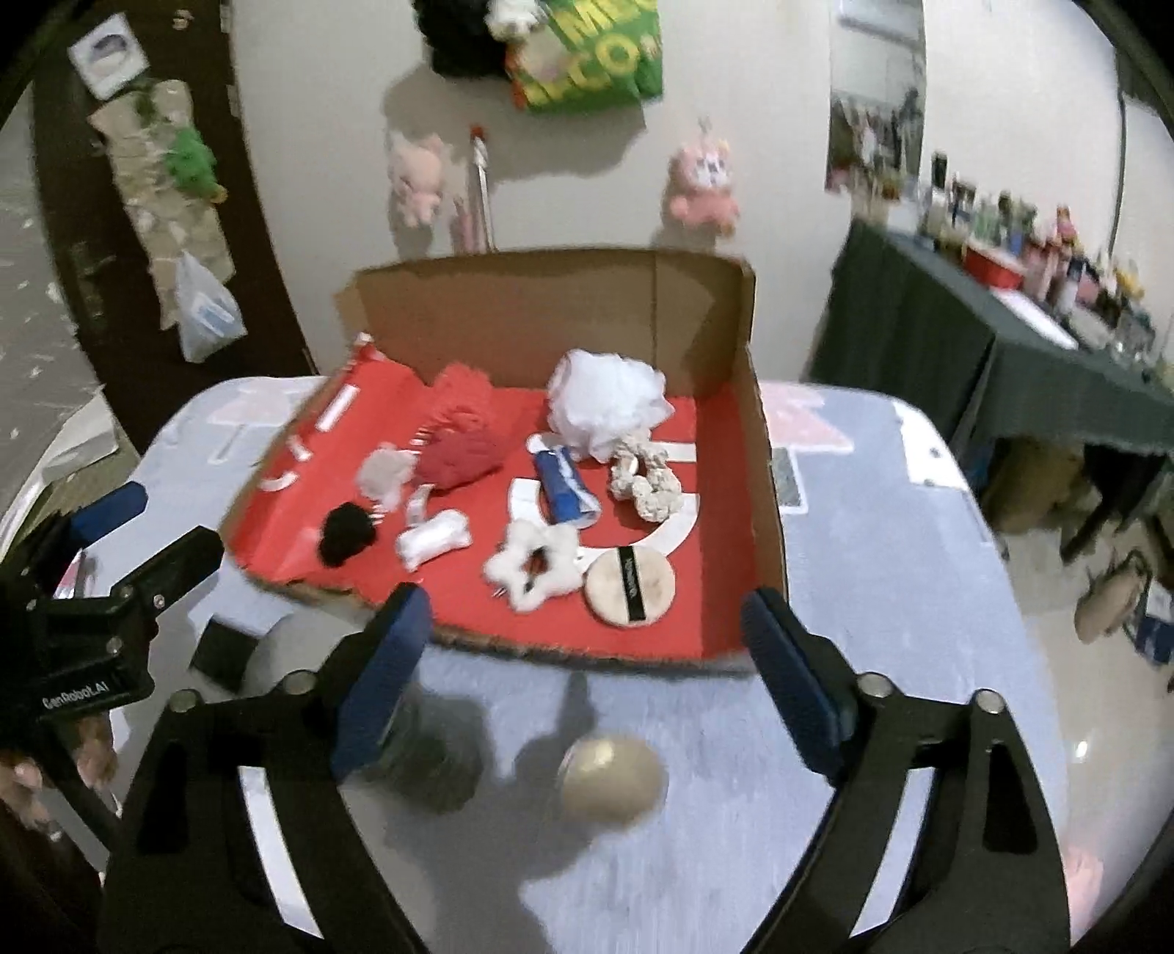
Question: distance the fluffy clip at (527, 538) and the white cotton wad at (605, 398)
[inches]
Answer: 4.5

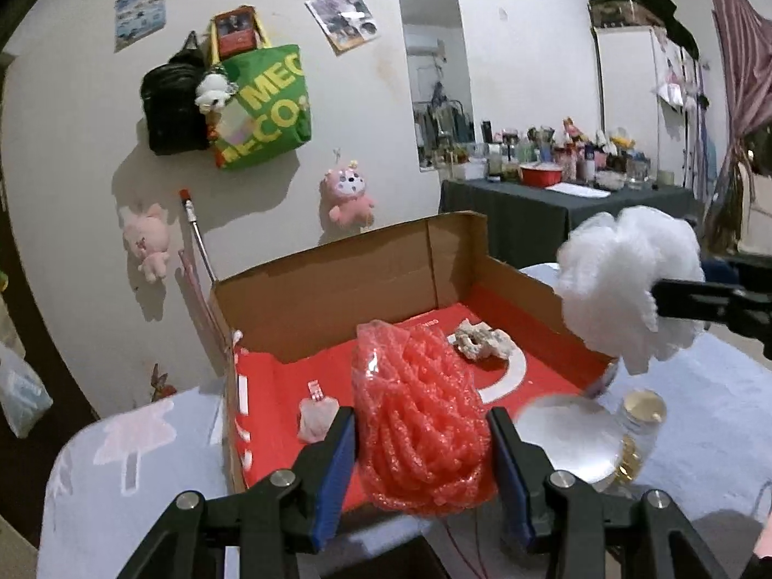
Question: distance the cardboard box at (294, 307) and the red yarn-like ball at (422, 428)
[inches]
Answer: 13.4

